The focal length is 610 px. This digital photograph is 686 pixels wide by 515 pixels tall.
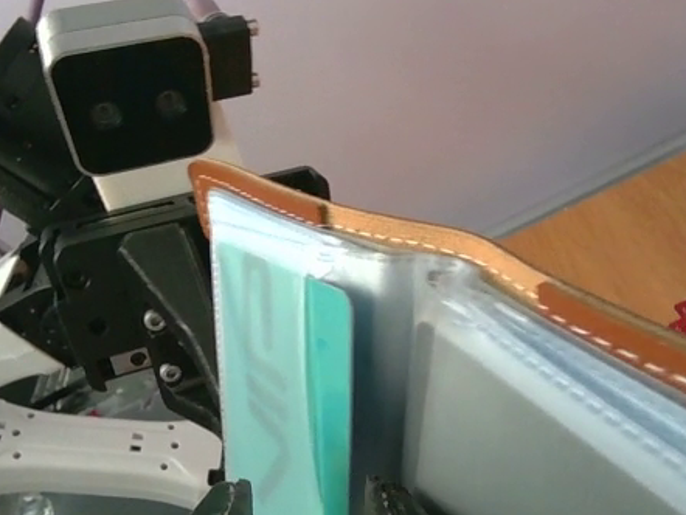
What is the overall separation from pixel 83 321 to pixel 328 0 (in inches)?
17.44

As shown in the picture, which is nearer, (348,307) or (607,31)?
(348,307)

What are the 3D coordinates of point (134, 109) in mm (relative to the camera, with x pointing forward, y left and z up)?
(172, 59, 42)

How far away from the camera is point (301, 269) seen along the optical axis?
0.096m

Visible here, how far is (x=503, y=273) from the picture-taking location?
8.1cm

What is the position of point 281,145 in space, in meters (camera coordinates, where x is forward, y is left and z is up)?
(0.649, 0.065, 0.118)

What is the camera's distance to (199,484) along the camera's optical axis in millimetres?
439

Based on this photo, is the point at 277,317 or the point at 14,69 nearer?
the point at 277,317

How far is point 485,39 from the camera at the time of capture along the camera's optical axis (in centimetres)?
59.5

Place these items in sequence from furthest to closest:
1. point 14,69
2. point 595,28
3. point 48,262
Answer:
point 595,28 → point 14,69 → point 48,262

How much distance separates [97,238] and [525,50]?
524 mm

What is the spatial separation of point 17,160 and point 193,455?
0.283 metres

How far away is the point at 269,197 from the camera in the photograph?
11.2cm

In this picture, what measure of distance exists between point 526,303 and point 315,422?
0.040 m

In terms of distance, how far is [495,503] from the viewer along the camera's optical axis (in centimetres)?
8.2

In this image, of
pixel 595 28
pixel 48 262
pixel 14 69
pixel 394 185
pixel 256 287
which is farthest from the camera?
pixel 394 185

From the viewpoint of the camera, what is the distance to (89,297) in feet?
0.644

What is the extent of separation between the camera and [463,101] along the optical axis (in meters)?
0.634

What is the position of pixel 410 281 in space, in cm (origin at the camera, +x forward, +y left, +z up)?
(8.9, -1.0, -0.4)

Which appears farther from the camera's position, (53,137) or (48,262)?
(53,137)

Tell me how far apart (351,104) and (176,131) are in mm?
463

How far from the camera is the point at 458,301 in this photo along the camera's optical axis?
0.083 meters

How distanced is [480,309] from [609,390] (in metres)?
0.019
